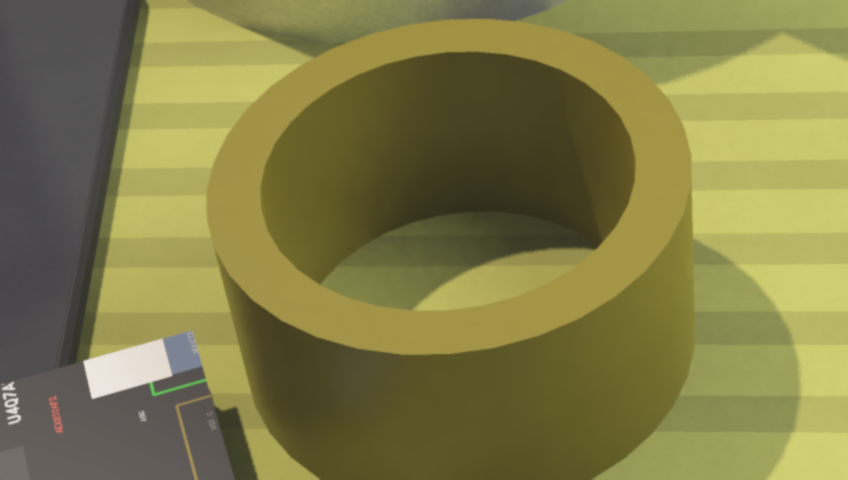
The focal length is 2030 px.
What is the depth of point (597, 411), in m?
0.398
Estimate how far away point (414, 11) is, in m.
0.509
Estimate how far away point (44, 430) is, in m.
0.411
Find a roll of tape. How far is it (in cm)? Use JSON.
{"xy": [448, 153], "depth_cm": 45.7}
